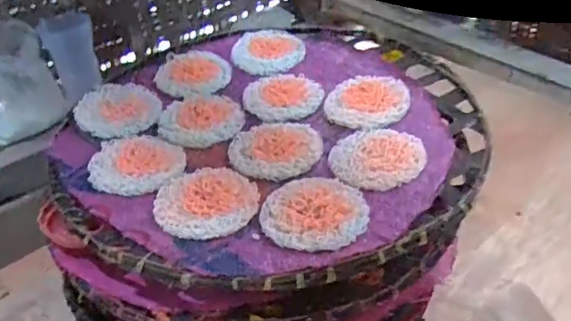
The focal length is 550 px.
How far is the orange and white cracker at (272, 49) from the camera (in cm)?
61.6
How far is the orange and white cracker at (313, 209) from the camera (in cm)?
41.4
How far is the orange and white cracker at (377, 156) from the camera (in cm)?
46.2
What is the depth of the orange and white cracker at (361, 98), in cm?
52.6
